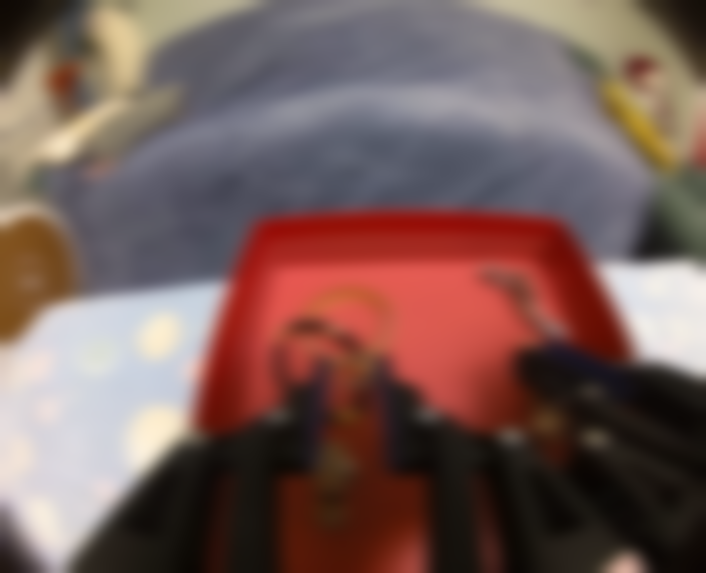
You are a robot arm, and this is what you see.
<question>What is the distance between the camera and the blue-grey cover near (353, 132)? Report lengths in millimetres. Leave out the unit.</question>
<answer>512</answer>
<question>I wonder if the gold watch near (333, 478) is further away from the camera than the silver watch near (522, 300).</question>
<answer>no</answer>
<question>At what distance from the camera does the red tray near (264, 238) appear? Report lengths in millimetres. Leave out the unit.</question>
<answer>191</answer>
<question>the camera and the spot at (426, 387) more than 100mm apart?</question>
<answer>yes</answer>
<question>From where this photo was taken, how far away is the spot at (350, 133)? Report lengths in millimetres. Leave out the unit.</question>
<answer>514</answer>
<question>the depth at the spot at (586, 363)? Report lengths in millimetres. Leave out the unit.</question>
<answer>91</answer>
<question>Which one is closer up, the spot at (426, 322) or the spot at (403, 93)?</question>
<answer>spot at (426, 322)</answer>
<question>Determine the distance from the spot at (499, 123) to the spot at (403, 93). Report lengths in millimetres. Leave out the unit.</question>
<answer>270</answer>
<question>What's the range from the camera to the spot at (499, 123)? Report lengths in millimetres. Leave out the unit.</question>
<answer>507</answer>
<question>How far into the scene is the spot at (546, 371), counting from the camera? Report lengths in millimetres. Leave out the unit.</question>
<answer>93</answer>
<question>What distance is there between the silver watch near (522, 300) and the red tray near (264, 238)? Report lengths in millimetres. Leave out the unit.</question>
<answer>195</answer>
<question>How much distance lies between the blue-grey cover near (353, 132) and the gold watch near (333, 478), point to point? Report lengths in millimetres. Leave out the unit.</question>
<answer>597</answer>
